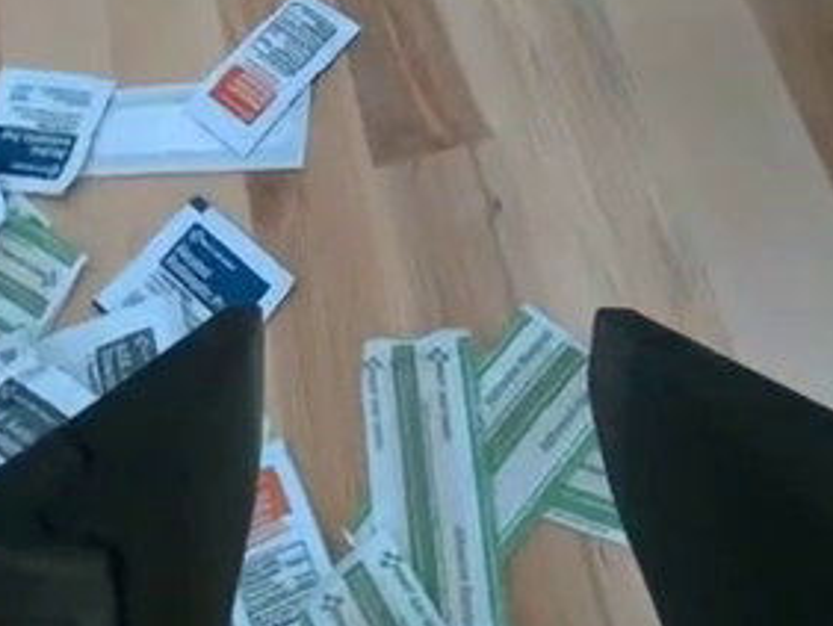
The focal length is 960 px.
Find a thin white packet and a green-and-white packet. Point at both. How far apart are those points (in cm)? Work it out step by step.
Thin white packet: at (240, 101), depth ≈ 33.8 cm
Green-and-white packet: at (432, 485), depth ≈ 27.1 cm
Difference in the image plane ≈ 12.9 cm
Depth difference = 33.8 − 27.1 = 6.7 cm
Total distance = √(difference in the image plane² + depth difference²) = √(12.9² + 6.7²) = 14.5 cm
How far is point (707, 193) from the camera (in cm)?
28.9
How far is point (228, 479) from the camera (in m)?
0.087
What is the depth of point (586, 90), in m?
0.312
